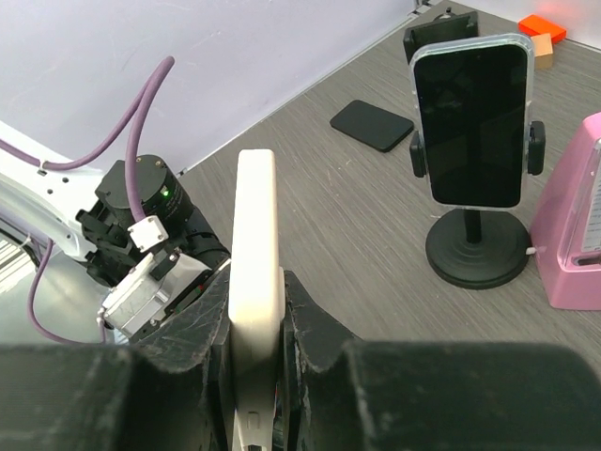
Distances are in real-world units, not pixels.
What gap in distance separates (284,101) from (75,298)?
1.952 feet

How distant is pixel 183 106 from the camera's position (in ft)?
2.70

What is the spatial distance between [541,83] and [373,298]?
40.9cm

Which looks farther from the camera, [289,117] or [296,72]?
[296,72]

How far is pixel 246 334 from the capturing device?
96 millimetres

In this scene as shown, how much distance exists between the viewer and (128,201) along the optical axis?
303 mm

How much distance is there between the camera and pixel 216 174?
79.9cm

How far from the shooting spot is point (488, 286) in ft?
1.55

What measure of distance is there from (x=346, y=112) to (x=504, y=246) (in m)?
0.38

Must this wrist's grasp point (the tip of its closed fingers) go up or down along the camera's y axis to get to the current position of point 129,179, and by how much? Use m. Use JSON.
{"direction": "up", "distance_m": 0.052}

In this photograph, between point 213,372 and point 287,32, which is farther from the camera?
point 287,32

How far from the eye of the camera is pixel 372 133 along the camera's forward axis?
683 mm

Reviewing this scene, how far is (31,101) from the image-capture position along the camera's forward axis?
0.70 metres

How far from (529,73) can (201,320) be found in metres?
0.27

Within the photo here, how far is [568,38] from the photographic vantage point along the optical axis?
65.5 centimetres

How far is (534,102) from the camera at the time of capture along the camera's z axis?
0.60 m

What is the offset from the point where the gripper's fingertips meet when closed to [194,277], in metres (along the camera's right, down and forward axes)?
(-0.062, 0.021, 0.143)

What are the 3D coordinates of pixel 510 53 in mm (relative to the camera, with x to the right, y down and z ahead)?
(131, -108, 263)

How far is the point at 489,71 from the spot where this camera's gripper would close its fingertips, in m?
0.22

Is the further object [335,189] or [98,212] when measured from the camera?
[335,189]

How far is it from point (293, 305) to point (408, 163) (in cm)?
56.2

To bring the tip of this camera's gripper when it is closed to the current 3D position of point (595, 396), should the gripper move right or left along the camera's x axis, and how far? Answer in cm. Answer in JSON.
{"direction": "right", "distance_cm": 3.9}

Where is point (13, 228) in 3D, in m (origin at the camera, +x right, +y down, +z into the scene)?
(-0.597, 0.007, 0.794)

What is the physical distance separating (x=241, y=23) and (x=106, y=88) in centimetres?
28.7

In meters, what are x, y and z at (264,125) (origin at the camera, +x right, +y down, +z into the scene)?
(-0.075, -0.205, 0.829)

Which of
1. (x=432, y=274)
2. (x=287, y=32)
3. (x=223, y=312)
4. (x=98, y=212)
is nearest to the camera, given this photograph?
(x=223, y=312)

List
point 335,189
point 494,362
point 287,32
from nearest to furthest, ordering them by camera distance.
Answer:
point 494,362 → point 335,189 → point 287,32
